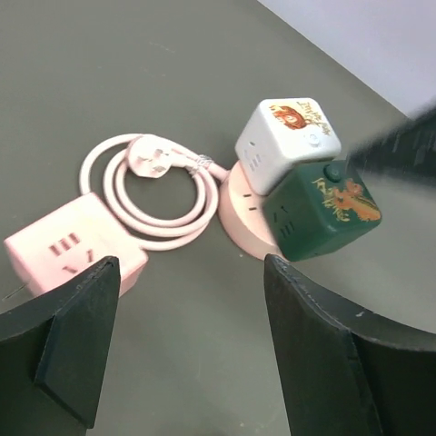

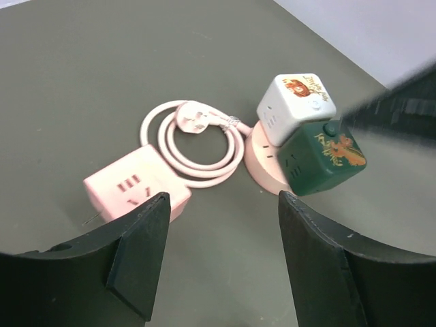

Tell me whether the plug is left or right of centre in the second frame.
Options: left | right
right
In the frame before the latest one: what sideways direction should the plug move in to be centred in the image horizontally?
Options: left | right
left
